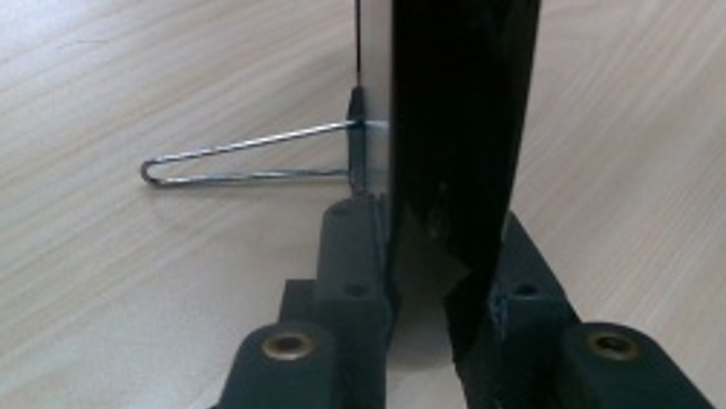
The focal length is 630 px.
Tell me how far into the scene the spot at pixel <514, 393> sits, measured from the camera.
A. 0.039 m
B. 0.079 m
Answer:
B. 0.079 m
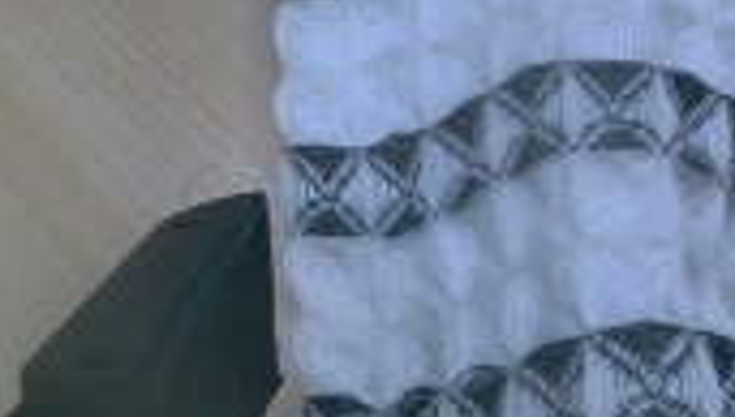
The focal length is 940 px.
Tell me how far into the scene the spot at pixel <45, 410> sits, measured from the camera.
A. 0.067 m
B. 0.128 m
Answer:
A. 0.067 m
